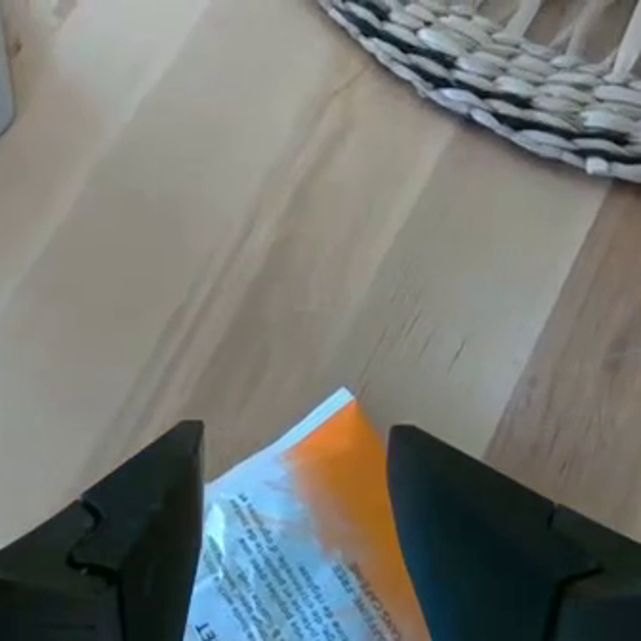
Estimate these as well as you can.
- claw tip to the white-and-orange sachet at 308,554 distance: 4.5 centimeters
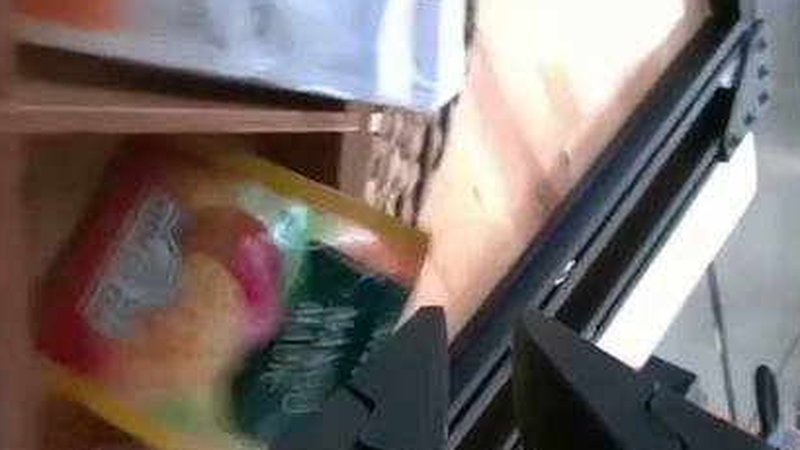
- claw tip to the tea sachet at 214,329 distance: 6.0 centimeters
